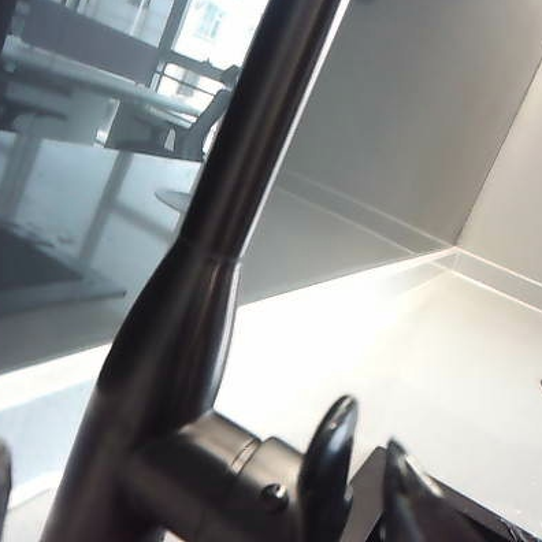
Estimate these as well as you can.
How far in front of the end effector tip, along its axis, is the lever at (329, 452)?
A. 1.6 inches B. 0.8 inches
B.
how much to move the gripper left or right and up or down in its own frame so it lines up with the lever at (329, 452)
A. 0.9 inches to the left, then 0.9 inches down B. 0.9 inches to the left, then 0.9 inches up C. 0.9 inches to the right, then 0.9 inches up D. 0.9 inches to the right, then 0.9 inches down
D.
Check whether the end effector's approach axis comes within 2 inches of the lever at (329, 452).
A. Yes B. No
A.
